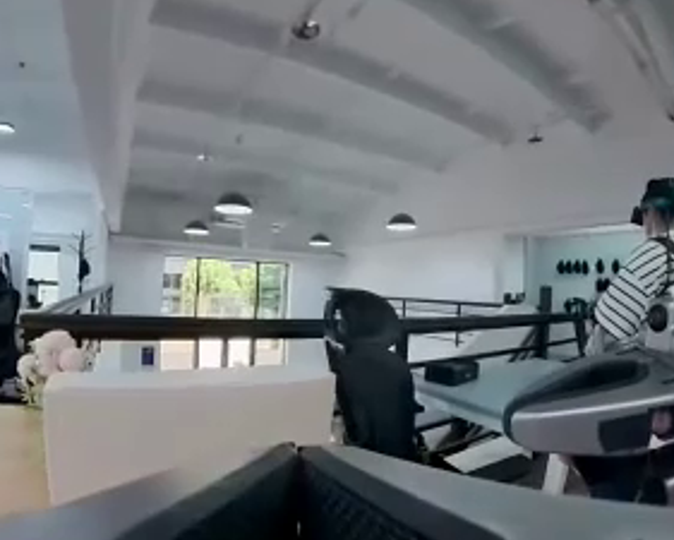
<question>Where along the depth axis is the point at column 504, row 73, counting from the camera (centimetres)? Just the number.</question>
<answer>400</answer>
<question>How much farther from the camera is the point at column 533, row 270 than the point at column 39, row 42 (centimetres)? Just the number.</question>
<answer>372</answer>
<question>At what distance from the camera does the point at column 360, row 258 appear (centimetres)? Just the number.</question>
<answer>682</answer>
